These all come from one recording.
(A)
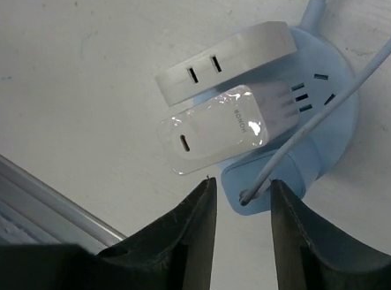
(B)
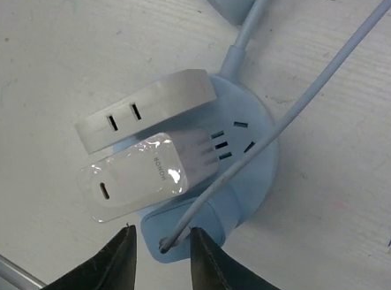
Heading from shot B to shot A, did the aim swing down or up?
down
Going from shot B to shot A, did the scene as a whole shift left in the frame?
no
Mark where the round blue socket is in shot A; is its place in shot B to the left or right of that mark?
left
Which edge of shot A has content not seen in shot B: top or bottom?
bottom
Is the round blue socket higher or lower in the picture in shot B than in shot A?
lower
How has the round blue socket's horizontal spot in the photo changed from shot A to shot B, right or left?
left
